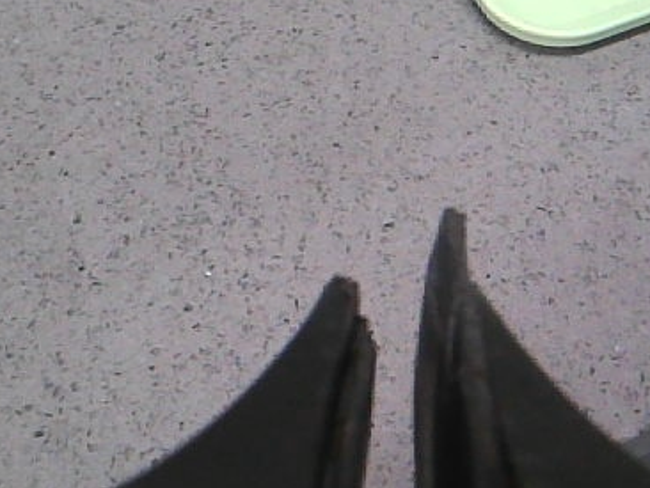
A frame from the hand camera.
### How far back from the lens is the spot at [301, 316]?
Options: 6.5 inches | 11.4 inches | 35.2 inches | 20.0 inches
11.4 inches

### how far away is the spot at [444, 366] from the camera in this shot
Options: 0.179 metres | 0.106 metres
0.106 metres

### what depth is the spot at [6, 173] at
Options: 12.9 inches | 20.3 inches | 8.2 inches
12.9 inches

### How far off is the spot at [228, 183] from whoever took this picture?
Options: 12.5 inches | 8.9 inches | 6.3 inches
12.5 inches

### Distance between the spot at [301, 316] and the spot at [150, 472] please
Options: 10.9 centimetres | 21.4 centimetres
21.4 centimetres

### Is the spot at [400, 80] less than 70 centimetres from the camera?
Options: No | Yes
Yes

